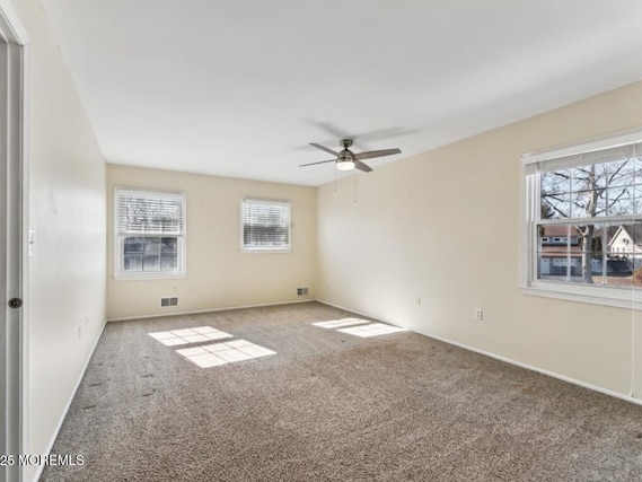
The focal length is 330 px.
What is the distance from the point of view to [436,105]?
305 centimetres

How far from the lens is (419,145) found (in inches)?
166

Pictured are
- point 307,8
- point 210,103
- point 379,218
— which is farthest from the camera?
point 379,218

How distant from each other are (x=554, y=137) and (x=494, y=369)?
2.33 meters

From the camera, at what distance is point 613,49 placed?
212 centimetres

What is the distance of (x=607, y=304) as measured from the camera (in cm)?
271

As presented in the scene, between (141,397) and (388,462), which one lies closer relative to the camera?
(388,462)

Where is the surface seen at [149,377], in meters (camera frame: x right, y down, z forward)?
(-1.58, 1.26, 3.12)

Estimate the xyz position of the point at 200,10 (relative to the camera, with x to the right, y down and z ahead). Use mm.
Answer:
(-678, -1300, 1896)

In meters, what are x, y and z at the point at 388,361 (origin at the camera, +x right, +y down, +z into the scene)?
(0.72, 1.28, 3.48)

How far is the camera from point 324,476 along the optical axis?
1769 mm

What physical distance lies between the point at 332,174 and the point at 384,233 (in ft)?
4.90

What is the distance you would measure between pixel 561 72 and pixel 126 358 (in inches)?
189

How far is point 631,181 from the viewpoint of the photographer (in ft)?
8.69

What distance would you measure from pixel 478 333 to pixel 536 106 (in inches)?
96.2

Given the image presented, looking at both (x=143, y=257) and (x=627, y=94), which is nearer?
(x=627, y=94)

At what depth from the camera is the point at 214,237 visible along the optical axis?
6112 mm

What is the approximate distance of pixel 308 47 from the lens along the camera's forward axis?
2214 millimetres

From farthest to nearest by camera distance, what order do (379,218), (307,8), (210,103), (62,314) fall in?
(379,218), (210,103), (62,314), (307,8)

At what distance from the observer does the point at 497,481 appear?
5.61 feet

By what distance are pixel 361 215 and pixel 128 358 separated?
3907mm

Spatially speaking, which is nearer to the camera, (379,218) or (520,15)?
(520,15)

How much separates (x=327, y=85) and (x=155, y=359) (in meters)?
3.25
